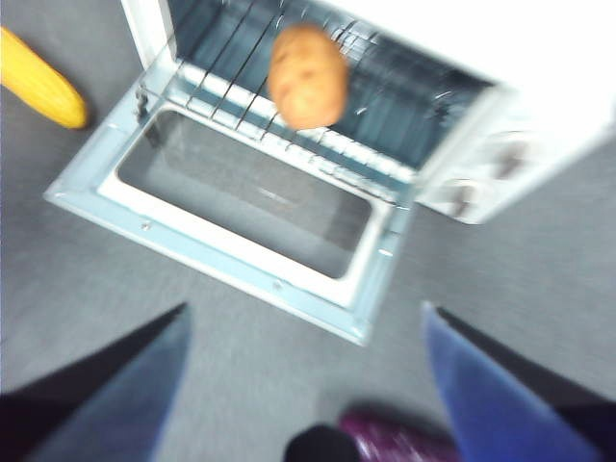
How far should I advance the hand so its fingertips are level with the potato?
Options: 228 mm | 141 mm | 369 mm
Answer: 228 mm
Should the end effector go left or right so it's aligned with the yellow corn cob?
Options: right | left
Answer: left
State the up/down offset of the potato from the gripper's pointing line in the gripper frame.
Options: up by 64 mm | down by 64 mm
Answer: up by 64 mm
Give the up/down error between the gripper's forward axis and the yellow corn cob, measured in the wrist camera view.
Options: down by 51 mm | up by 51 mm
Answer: up by 51 mm
